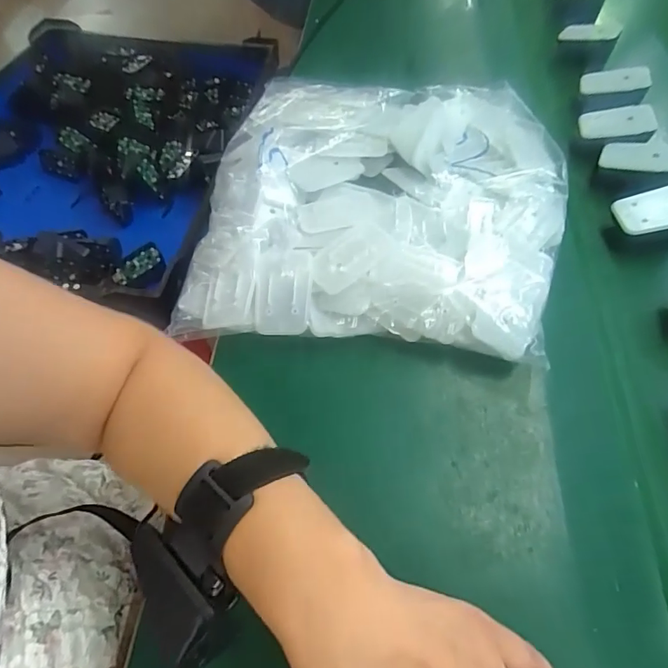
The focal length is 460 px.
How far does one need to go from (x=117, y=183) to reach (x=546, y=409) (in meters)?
0.629

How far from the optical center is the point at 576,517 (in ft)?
0.961

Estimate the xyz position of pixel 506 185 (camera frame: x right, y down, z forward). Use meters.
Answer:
(0.149, -0.129, 0.393)

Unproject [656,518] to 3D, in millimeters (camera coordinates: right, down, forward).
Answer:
(205, 117, 296)

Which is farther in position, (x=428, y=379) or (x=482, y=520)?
(x=428, y=379)

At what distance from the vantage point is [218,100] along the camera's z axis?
0.774 meters

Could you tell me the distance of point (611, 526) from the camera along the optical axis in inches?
11.46

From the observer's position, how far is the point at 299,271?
1.149ft

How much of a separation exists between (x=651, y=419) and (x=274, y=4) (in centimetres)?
117.9

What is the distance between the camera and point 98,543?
36.1cm

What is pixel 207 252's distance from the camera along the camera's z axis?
386mm

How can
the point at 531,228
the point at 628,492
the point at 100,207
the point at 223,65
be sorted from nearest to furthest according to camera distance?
the point at 628,492 < the point at 531,228 < the point at 100,207 < the point at 223,65

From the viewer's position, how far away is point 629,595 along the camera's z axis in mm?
270

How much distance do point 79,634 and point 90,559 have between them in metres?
0.056

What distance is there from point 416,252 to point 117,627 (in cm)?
33.9

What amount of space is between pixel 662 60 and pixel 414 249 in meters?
1.591

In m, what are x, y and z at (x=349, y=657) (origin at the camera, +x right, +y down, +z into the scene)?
(0.007, 0.130, 0.191)

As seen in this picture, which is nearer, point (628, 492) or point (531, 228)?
point (628, 492)

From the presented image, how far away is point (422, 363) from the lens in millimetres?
344

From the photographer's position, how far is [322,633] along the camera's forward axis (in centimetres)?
19.5

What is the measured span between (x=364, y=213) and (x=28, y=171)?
1.909ft

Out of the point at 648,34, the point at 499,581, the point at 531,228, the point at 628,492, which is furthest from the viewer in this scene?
the point at 648,34
